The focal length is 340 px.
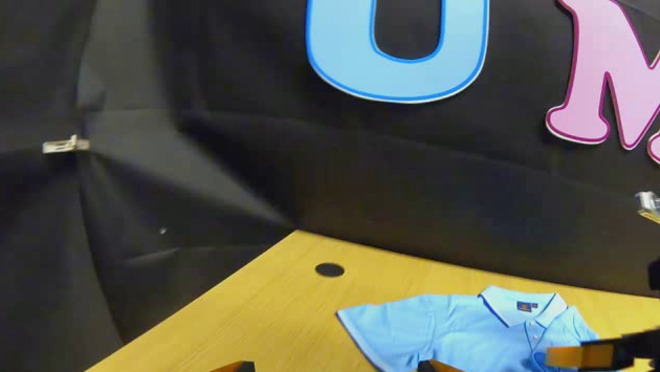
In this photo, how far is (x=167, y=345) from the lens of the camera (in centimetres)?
33.4

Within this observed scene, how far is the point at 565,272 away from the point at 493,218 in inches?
8.10

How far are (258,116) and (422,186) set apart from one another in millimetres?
326

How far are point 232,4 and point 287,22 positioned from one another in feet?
0.432

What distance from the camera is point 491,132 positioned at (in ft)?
1.566

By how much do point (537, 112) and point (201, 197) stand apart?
0.634 m

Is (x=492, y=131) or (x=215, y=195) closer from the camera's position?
(x=492, y=131)

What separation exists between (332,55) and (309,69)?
0.164 feet

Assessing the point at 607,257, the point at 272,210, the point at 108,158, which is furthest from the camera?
the point at 272,210

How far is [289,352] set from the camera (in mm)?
359

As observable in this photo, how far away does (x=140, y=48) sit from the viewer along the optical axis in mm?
559

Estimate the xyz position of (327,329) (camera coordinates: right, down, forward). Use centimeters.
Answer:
(-0.5, 21.8, 41.1)

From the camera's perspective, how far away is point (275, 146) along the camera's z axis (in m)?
0.614

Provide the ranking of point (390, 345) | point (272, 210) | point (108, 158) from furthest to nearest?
point (272, 210) → point (108, 158) → point (390, 345)

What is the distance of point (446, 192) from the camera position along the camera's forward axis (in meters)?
0.548

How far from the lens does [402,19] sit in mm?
456

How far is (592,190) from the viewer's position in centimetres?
43.8

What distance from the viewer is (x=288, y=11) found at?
506 mm

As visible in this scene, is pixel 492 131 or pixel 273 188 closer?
pixel 492 131

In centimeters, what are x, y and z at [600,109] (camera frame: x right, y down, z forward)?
(41.8, -15.0, 38.6)

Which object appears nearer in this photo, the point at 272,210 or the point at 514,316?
the point at 514,316

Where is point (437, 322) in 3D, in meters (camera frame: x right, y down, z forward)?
(0.163, 0.231, 0.449)

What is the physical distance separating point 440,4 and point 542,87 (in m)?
0.210
